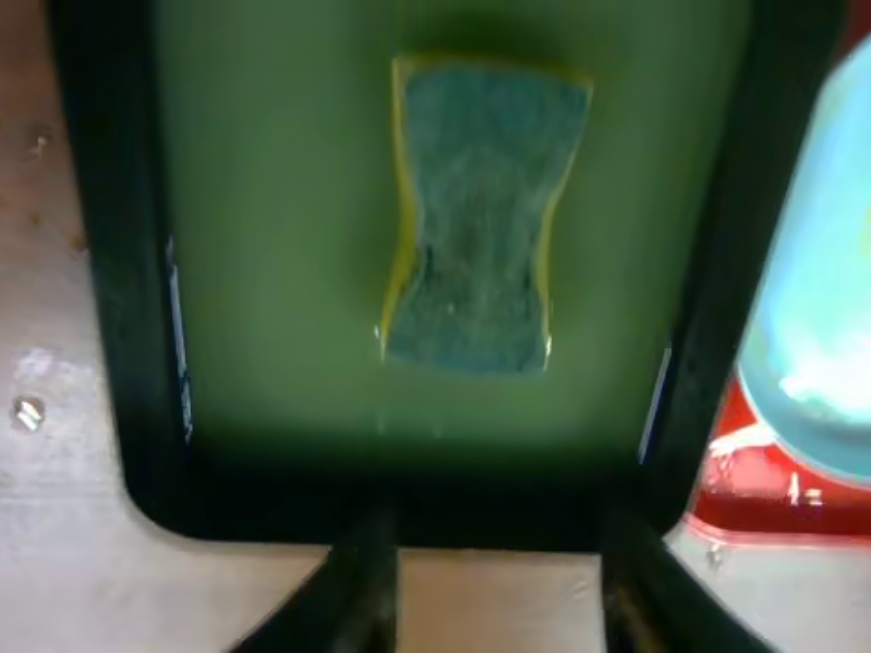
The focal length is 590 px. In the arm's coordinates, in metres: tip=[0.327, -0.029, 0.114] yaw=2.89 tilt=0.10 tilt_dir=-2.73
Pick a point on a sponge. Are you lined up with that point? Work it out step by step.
Sponge: at (476, 218)
Spot straight below the gripper: (478, 318)
Gap right in the image: about 0.000 m
Gap up in the image: about 0.031 m
Image right, in the arm's axes = (cos(yaw), sin(yaw)) = (cos(2.89), sin(2.89)) = (-0.969, 0.249)
Image up, in the arm's axes = (-sin(yaw), cos(yaw)) = (-0.249, -0.969)
Move = gap right * image right + gap up * image up = 0.000 * (-0.969, 0.249) + 0.031 * (-0.249, -0.969) = (-0.008, -0.030) m
Goal = tip + move = (0.327, -0.029) + (-0.008, -0.030) = (0.319, -0.059) m
Length of the move = sqrt((-0.008)^2 + (-0.030)^2) = 0.031 m
Lined up (within 0.02 m)? 0.031 >= 0.02, so no
